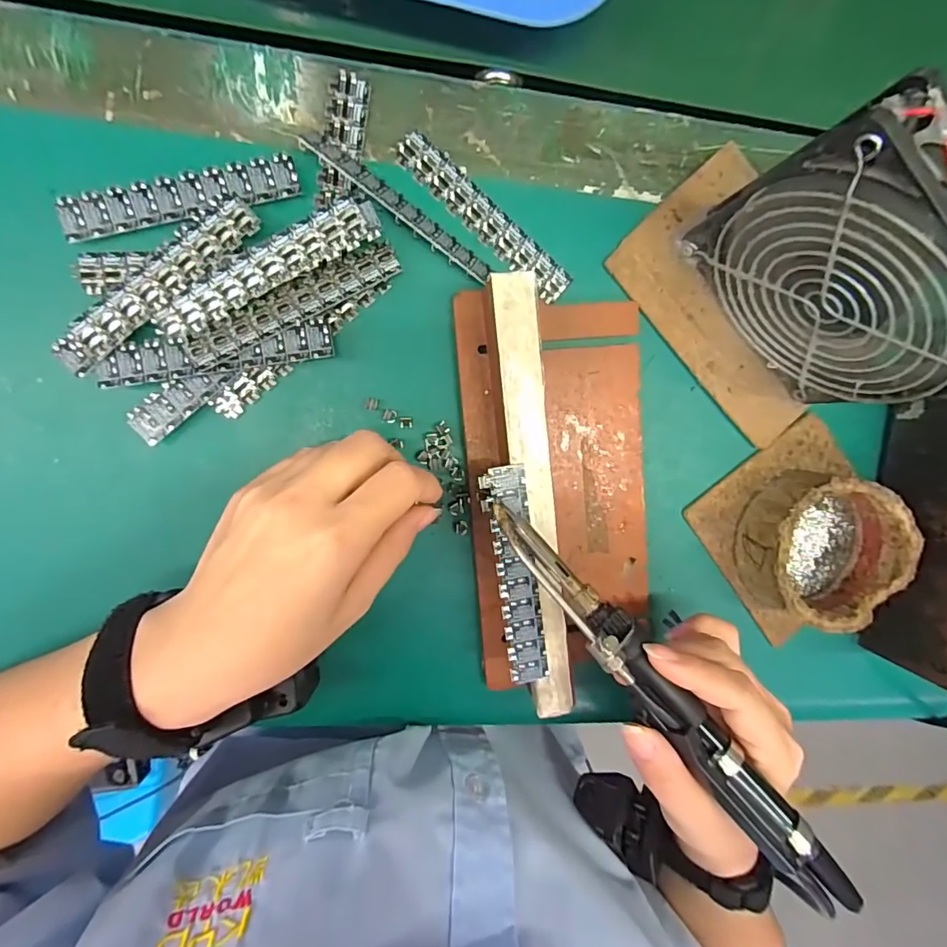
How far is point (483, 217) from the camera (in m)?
0.261
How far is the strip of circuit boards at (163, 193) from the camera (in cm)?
24.1
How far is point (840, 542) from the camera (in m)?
0.267
